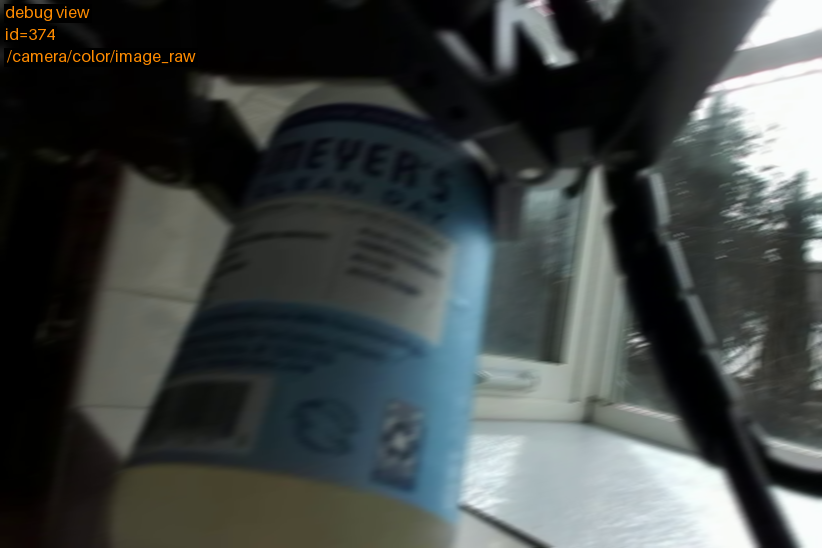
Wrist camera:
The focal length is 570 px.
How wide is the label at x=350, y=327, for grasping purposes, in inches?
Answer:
Approx. 2.1 in.
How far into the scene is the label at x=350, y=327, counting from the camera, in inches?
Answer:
Approx. 3.9 in.
